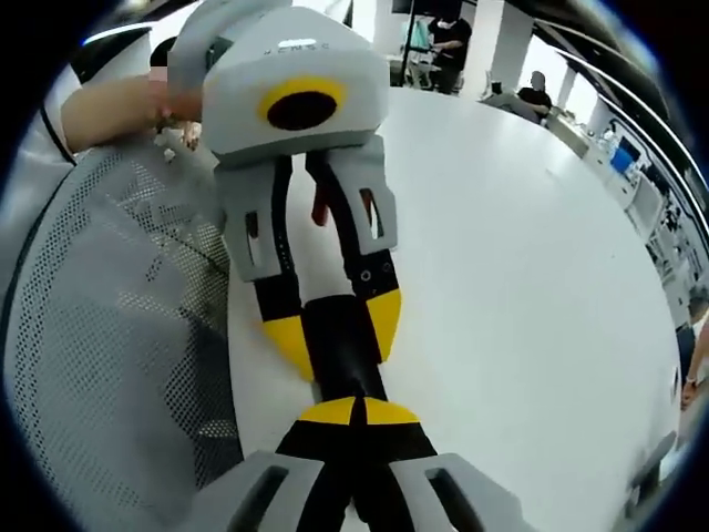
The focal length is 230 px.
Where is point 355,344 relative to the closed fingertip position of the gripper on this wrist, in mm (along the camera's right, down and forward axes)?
(-11, -19, 11)

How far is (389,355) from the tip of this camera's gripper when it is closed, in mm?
26

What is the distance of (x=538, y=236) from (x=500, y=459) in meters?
0.25

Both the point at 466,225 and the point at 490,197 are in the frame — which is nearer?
the point at 466,225

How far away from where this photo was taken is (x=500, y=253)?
19.9 cm

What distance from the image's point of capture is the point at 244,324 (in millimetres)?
154

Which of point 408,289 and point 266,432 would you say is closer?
point 266,432

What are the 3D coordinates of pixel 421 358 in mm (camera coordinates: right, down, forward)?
(45, 51, 149)

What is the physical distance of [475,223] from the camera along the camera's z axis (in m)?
0.22

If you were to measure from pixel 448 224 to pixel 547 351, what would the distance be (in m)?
0.16

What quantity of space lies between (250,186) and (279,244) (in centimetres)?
3.4

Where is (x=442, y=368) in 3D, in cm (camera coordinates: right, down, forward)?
(6.0, 5.8, 14.5)

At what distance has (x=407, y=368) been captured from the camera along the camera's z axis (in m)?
0.14

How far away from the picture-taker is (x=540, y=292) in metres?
0.18

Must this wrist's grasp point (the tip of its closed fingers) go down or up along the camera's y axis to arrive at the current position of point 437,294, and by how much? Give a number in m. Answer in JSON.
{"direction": "up", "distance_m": 0.047}

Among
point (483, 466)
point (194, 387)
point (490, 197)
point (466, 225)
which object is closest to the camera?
point (483, 466)

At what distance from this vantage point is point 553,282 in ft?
0.61

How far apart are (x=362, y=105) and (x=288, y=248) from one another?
0.271ft

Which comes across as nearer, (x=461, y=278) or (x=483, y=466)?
(x=483, y=466)

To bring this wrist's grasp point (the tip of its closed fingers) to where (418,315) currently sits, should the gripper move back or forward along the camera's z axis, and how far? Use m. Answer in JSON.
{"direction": "forward", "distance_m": 0.036}

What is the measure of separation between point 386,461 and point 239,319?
141 millimetres

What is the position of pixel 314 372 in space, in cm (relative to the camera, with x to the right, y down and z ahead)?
(-2.5, 5.4, 13.4)

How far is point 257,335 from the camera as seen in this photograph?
0.15 m

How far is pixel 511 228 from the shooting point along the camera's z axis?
0.22 metres

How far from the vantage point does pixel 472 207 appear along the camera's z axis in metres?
0.23

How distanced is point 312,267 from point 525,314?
19.0 cm

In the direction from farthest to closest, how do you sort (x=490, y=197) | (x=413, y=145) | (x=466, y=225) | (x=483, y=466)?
(x=413, y=145) > (x=490, y=197) > (x=466, y=225) > (x=483, y=466)
